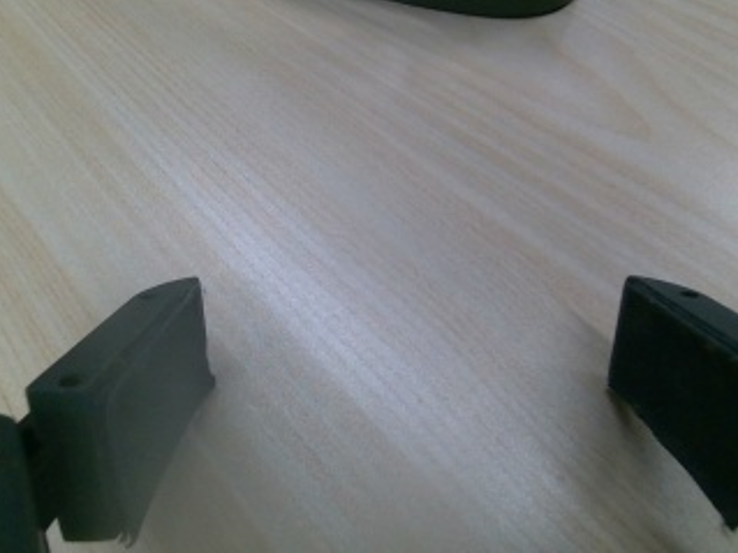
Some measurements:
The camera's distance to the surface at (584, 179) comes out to 12.3 centimetres.
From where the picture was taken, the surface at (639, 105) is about 13.5 centimetres away.
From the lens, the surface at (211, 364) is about 10.1 centimetres away.
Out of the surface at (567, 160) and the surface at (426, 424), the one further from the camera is the surface at (567, 160).
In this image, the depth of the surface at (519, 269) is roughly 11.1 centimetres.
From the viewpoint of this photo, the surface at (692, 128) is 13.1 centimetres away.
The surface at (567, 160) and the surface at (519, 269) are 3.5 centimetres apart.
